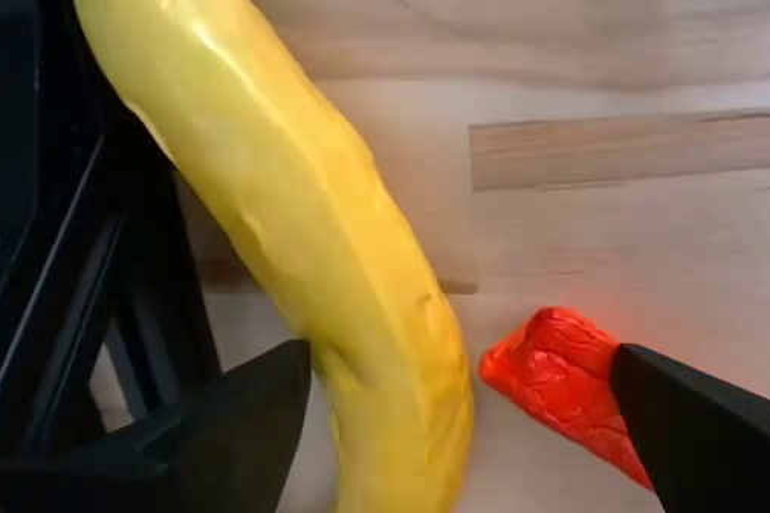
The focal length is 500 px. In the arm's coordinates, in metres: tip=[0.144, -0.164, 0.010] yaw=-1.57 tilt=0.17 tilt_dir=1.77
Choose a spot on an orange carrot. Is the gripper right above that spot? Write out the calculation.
Orange carrot: at (562, 383)
Spot straight below the gripper: (484, 302)
Offset right in the picture: about 0.022 m
Offset up in the picture: about -0.012 m
Picture right, in the arm's axes = (cos(yaw), sin(yaw)) = (cos(-1.57), sin(-1.57)) = (0.001, -1.000)
Picture up, in the arm's axes = (-sin(yaw), cos(yaw)) = (1.000, 0.001)
Move = offset right * picture right + offset up * picture up = 0.022 * (0.001, -1.000) + (-0.012) * (1.000, 0.001) = (-0.012, -0.022) m
Goal = tip + move = (0.144, -0.164) + (-0.012, -0.022) = (0.132, -0.186) m
Distance to move = sqrt((-0.012)^2 + (-0.022)^2) = 0.025 m
Lined up (within 0.02 m)? 0.025 >= 0.02, so no
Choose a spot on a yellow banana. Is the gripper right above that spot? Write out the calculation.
Yellow banana: at (320, 275)
Spot straight below the gripper: (484, 302)
Offset right in the picture: about -0.030 m
Offset up in the picture: about 0.023 m
Picture right, in the arm's axes = (cos(yaw), sin(yaw)) = (cos(-1.57), sin(-1.57)) = (0.001, -1.000)
Picture up, in the arm's axes = (-sin(yaw), cos(yaw)) = (1.000, 0.001)
Move = offset right * picture right + offset up * picture up = -0.030 * (0.001, -1.000) + 0.023 * (1.000, 0.001) = (0.023, 0.030) m
Goal = tip + move = (0.144, -0.164) + (0.023, 0.030) = (0.167, -0.134) m
Distance to move = sqrt(0.023^2 + 0.030^2) = 0.038 m
Lined up (within 0.02 m)? 0.038 >= 0.02, so no
